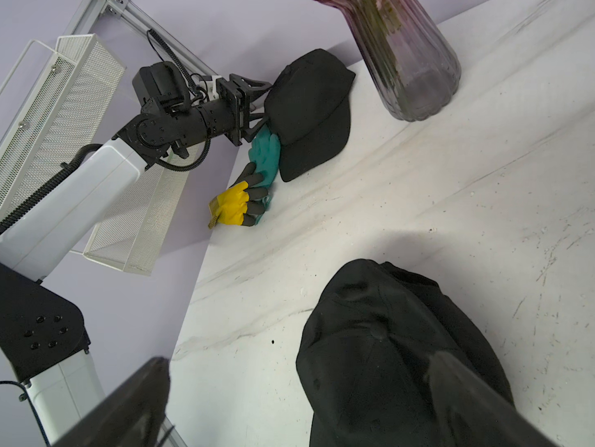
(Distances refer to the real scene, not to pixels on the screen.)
How far do you reckon the spot at (435, 31) is from the spot at (82, 404)?
Answer: about 57.9 cm
Work out how far the spot at (466, 95) is from the spot at (168, 136).
Answer: about 42.5 cm
If you stretched a string from the spot at (538, 424) straight to the spot at (149, 261), how long would it be?
Answer: about 55.9 cm
Checking: how far is the spot at (435, 31) from my camera right now?
Answer: about 33.0 cm
Distance from camera to the spot at (82, 404): does it exceed 18 cm? Write 1 for yes and 0 for no.
Answer: 1
How far is the spot at (149, 261) from where the picture was taken?
Answer: about 51.8 cm
